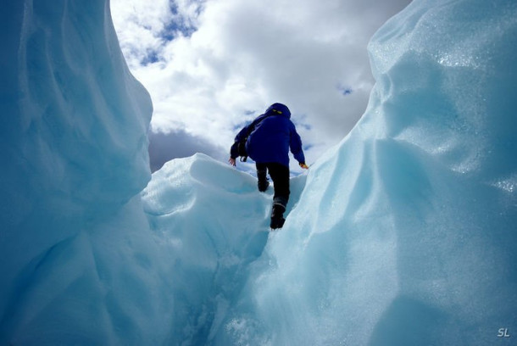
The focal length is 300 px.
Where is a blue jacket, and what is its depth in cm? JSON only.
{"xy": [272, 137], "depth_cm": 397.9}
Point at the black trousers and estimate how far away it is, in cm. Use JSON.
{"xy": [277, 180], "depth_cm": 383.2}
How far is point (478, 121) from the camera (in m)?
1.880
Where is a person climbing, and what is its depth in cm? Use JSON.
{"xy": [270, 153], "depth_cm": 390.0}
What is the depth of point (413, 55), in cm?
217.8
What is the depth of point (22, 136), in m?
1.857
